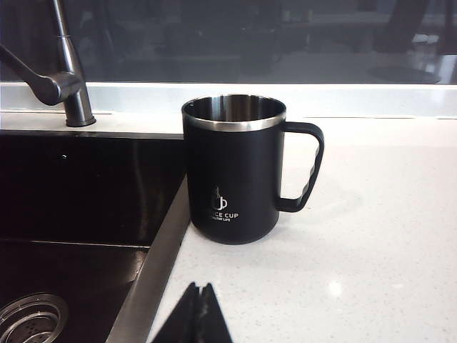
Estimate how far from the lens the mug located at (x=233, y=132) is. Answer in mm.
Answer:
Roughly 223 mm
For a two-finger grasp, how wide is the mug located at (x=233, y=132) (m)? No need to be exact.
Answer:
Roughly 0.10 m
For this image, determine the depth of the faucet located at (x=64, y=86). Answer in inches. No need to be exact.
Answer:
Roughly 20 in
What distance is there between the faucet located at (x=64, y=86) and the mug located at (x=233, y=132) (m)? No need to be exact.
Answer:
Roughly 0.40 m
